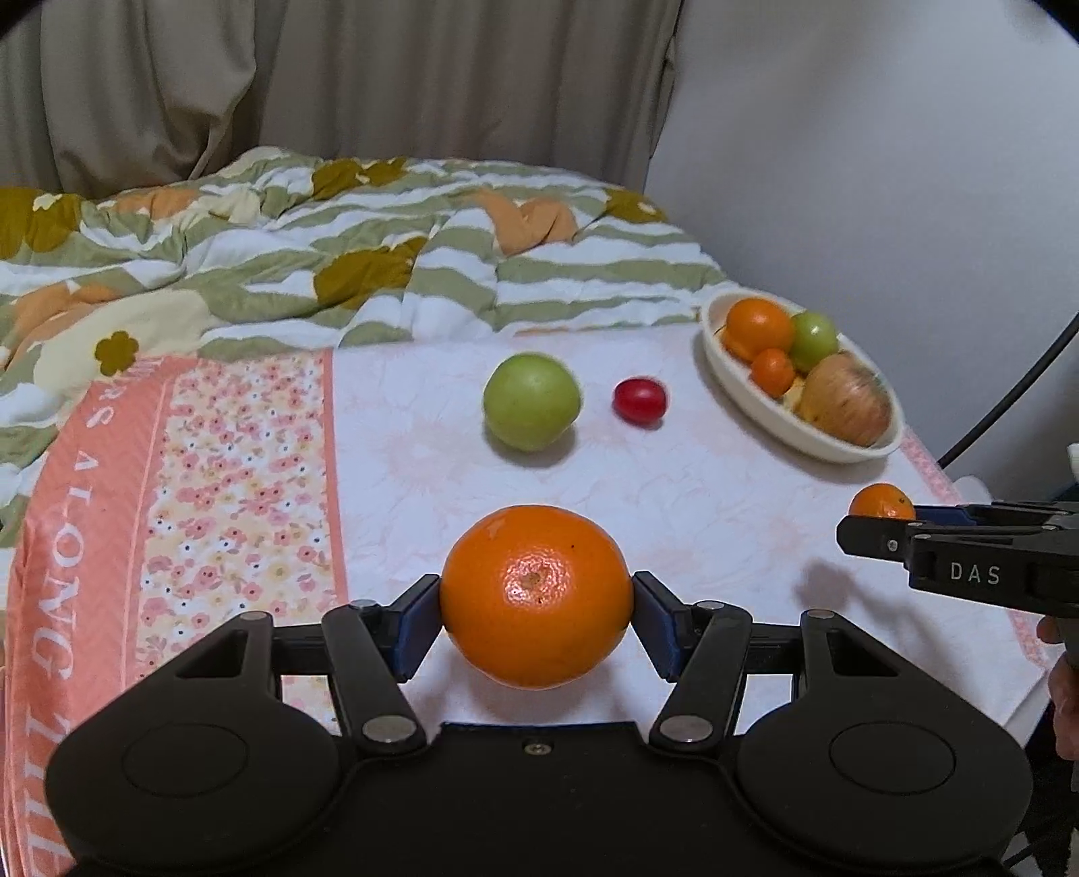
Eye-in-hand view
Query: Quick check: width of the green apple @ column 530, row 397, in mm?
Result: 52
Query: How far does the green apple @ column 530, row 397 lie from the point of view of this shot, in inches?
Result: 10.0
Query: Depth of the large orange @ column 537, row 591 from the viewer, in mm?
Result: 129
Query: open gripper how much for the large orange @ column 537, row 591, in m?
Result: 0.053
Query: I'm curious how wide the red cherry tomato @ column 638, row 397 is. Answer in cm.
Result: 3.4
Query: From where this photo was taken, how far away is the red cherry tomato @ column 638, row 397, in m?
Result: 0.306
